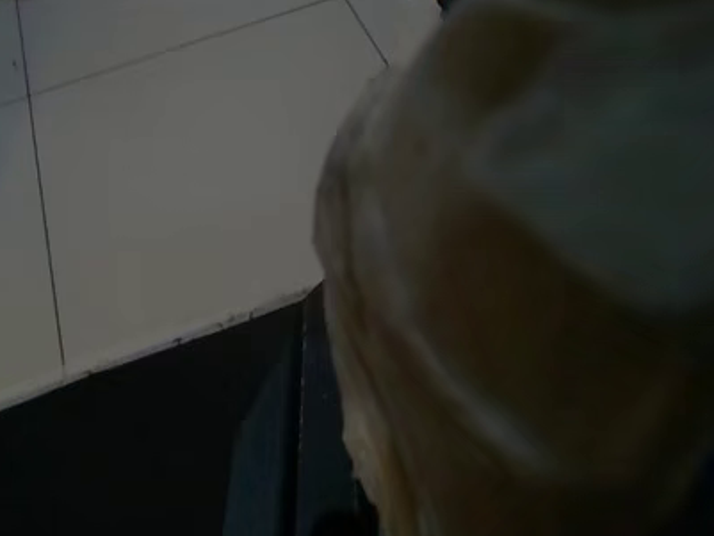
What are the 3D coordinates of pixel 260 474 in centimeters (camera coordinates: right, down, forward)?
(-0.9, 1.9, 6.9)

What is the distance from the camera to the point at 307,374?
0.248 ft

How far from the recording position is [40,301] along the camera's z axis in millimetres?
873

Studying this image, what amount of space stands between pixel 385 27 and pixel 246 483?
108.2cm

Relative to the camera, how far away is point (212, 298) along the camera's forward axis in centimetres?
85.9

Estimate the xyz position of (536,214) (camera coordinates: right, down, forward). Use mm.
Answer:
(13, -4, 51)

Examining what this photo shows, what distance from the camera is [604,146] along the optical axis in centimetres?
4.9

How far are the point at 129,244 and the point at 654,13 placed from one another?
913mm

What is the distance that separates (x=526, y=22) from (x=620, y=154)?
0.038ft

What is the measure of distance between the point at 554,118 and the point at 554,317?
0.01 metres

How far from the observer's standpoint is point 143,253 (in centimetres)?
89.8

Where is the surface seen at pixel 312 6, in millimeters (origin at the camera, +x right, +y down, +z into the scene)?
(-72, -416, 1115)

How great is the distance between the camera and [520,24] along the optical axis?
5.1cm

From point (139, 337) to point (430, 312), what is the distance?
2.719 feet

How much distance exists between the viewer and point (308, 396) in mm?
73

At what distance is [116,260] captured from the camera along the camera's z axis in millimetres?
894

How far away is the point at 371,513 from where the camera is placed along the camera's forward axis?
0.07m
